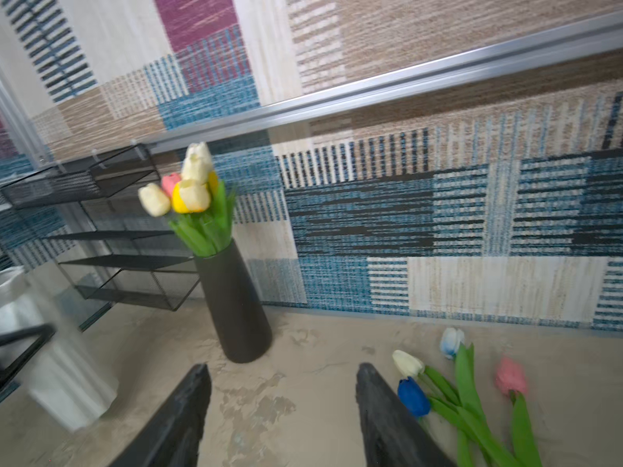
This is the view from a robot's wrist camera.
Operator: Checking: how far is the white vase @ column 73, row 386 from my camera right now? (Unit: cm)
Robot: 38.0 cm
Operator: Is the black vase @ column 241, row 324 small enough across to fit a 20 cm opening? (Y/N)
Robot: Y
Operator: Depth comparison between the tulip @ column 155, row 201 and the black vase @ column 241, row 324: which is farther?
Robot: the black vase
